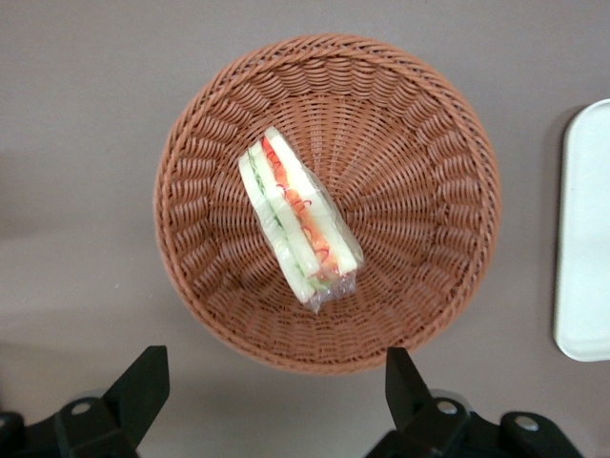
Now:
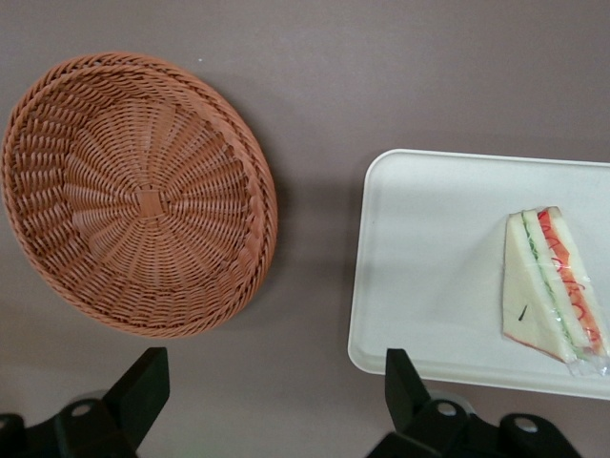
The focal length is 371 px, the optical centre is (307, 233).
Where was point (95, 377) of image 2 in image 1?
[252, 437]
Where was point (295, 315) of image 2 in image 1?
[489, 313]
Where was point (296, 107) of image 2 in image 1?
[480, 76]
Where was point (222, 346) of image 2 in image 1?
hidden
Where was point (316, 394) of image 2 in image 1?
[516, 399]
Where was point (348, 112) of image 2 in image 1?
[538, 71]
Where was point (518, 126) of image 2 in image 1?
out of view
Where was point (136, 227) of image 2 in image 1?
hidden
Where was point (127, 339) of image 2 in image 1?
[289, 384]
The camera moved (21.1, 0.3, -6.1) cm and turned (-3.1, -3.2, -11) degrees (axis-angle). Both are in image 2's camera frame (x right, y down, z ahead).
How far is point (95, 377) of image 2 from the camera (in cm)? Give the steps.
Match in image 1: (252, 437)
Lens distortion: small
With the camera's turn undone = (252, 437) rotated by (3.1, 3.2, 11) degrees = (240, 398)
Shift in x = 240 − 95 = 145 px
Pixels from centre = 240 − 307 = -67 px
Depth = (focal length × move right − pixels from centre × move ahead) / shift = (371 × 21.1 − (-67) × (-6.1)) / 145 = (7828.1 − 408.7) / 145 = 7419.4 / 145 = 51.2 cm
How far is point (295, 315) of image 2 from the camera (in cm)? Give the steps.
Match in image 1: (489, 313)
Lens distortion: small
With the camera's turn undone = (489, 313) rotated by (3.1, 3.2, 11) degrees = (496, 330)
Shift in x = 496 − 295 = 201 px
Pixels from centre = 496 − 307 = 189 px
Depth = (focal length × move right − pixels from centre × move ahead) / shift = (371 × 21.1 − 189 × (-6.1)) / 201 = (7828.1 − (-1152.9)) / 201 = 8981 / 201 = 44.7 cm
